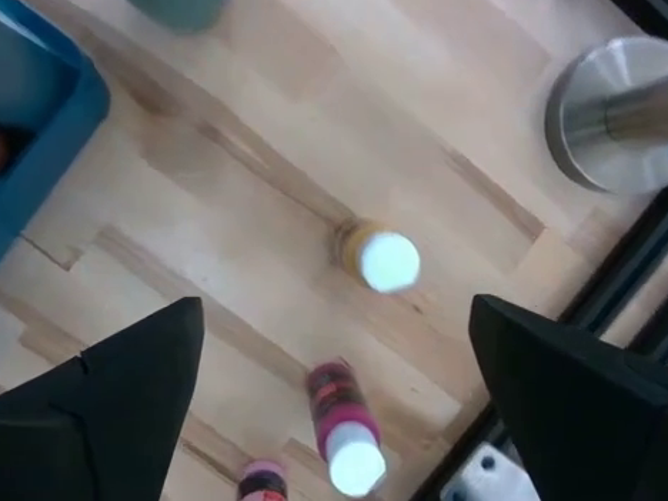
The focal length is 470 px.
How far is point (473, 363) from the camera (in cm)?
32.2
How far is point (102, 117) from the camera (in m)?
0.28
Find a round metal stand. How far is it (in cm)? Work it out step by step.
Position in the image: (623, 150)
Opposite edges: (613, 40), (630, 193)
Apparent size = sqrt((630 - 613)^2 + (193 - 40)^2) = 154 px
Real size: about 9.8 cm
Distance = focal length * real size / apparent size = 470 * 9.8 / 154 = 29.9 cm
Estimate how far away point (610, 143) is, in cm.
29.5
